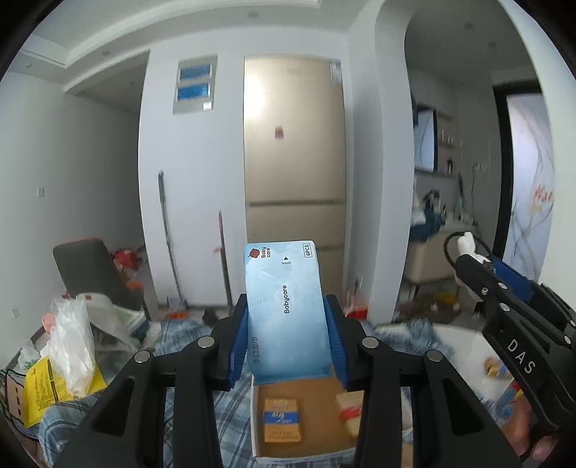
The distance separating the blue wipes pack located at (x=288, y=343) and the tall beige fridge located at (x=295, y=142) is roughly 106.2 centimetres.
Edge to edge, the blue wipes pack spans 3.7 centimetres.
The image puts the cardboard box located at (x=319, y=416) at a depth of 28.1 centimetres.
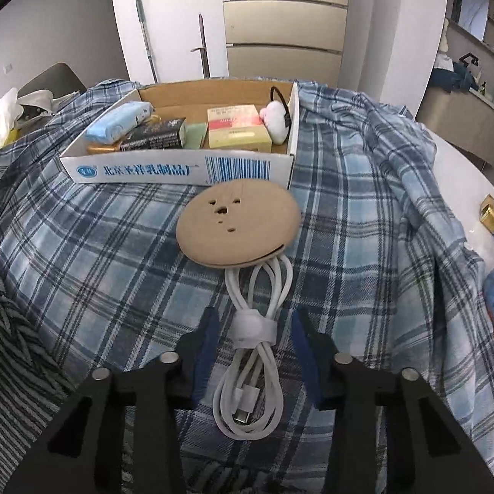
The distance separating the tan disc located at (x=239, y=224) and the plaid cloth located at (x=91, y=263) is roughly 12.5 centimetres.
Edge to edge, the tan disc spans 7.9 centimetres.
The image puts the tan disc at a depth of 13.9 centimetres.
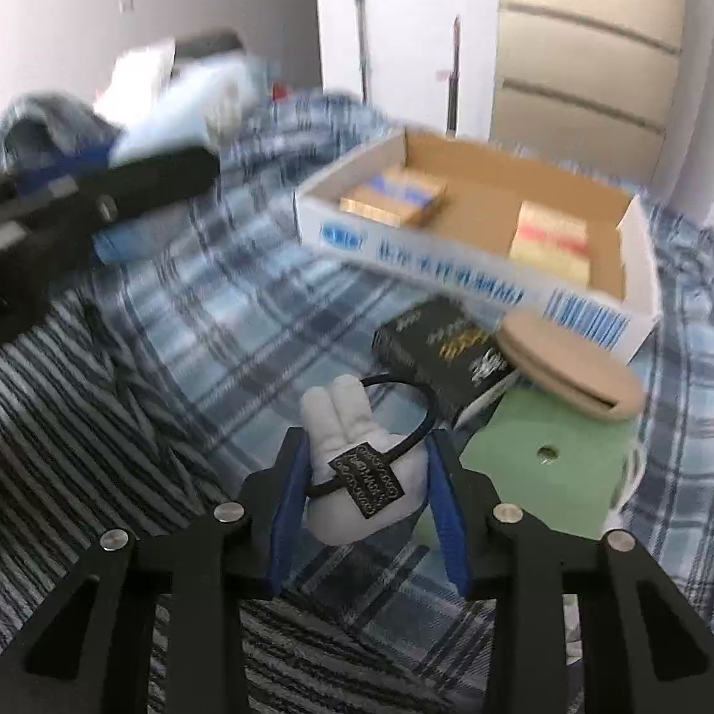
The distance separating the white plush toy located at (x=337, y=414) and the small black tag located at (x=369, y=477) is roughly 2.6 centimetres.
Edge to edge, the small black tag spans 1.5 centimetres.
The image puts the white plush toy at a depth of 12.7 centimetres.
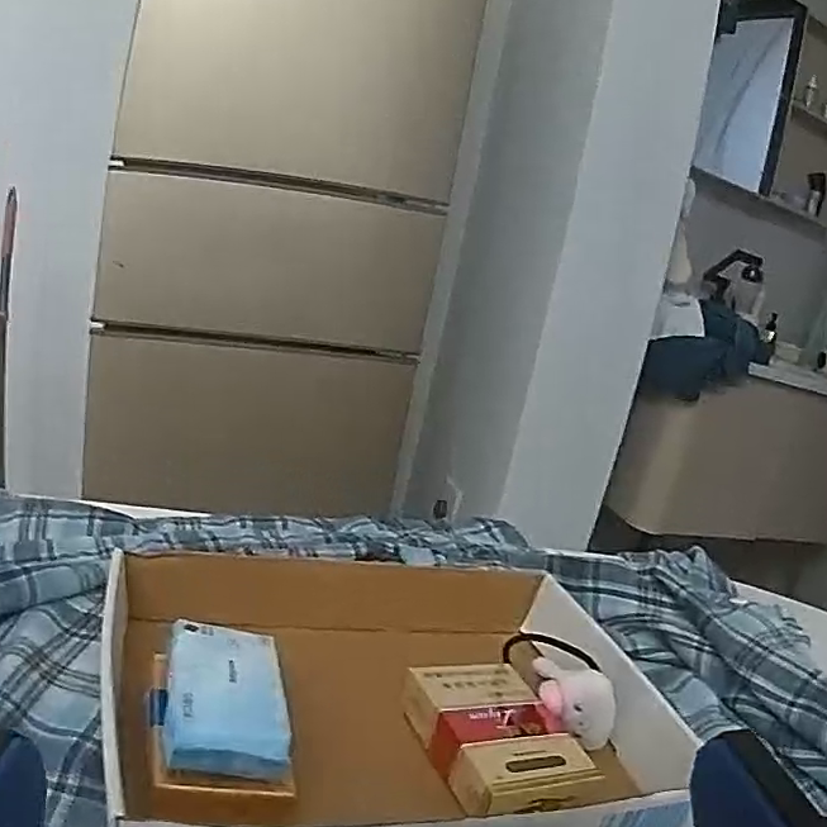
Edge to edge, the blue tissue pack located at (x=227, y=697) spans 4.3 centimetres.
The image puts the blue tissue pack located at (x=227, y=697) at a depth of 26.7 centimetres.
